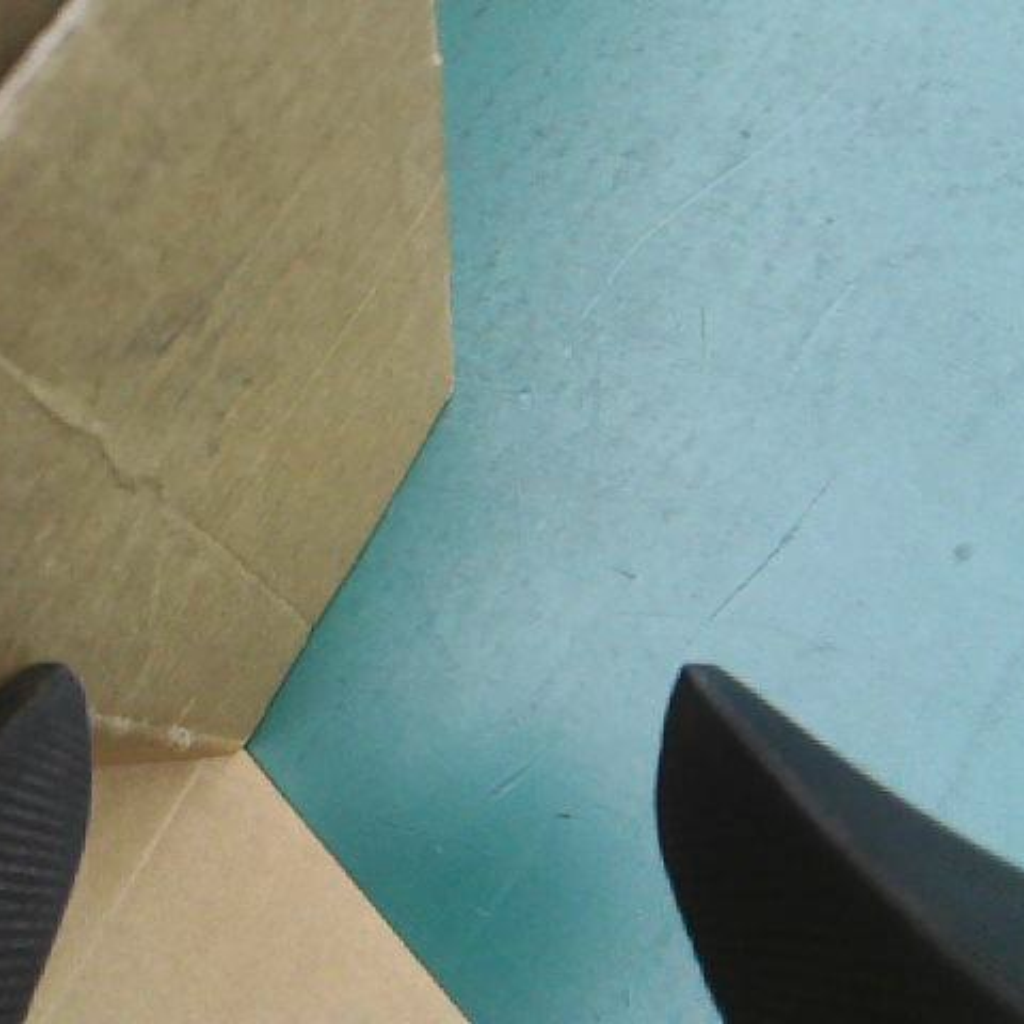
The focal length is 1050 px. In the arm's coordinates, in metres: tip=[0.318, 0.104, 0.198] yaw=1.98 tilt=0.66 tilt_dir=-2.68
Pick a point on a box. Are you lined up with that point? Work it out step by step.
Box: at (137, 361)
Where the gripper would land if it went straight down: (380, 763)
Offset right in the picture ≈ -0.026 m
Offset up in the picture ≈ 0.038 m
Picture right, in the arm's axes = (cos(yaw), sin(yaw)) = (cos(1.98), sin(1.98)) = (-0.398, 0.917)
Picture up, in the arm's axes = (-sin(yaw), cos(yaw)) = (-0.917, -0.398)
Move = offset right × picture right + offset up × picture up = -0.026 × (-0.398, 0.917) + 0.038 × (-0.917, -0.398) = (-0.024, -0.039) m
Goal = tip + move = (0.318, 0.104) + (-0.024, -0.039) = (0.294, 0.065) m
Distance to move = √((-0.024)² + (-0.039)²) = 0.046 m
Lined up (within 0.02 m)? 0.046 ≥ 0.02, so no
